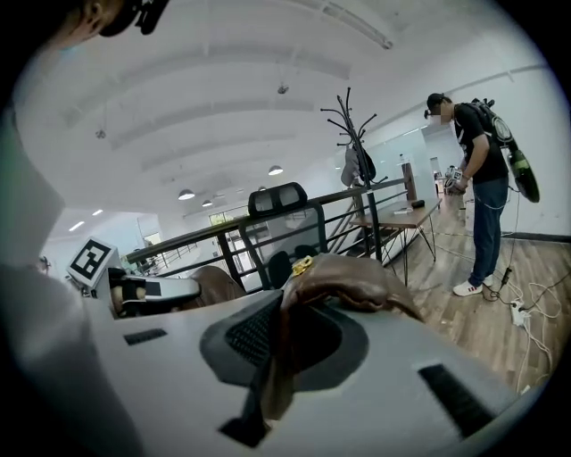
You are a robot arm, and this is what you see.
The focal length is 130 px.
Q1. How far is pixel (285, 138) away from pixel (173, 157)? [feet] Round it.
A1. About 12 ft.

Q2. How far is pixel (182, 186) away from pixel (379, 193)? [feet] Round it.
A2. About 18 ft.

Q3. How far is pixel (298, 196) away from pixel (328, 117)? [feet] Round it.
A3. About 12 ft.

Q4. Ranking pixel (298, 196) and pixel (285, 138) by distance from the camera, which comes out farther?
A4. Pixel (285, 138).

